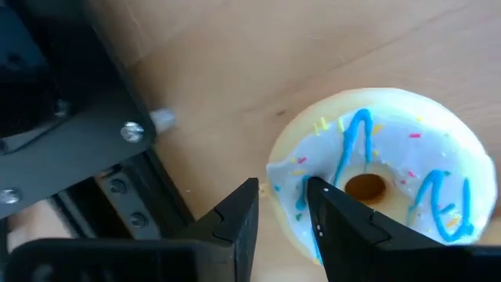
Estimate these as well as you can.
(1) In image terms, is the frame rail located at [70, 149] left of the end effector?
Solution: yes
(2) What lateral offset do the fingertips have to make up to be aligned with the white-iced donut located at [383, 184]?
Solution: right by 5 cm
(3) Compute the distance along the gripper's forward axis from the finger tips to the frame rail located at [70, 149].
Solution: 2 cm
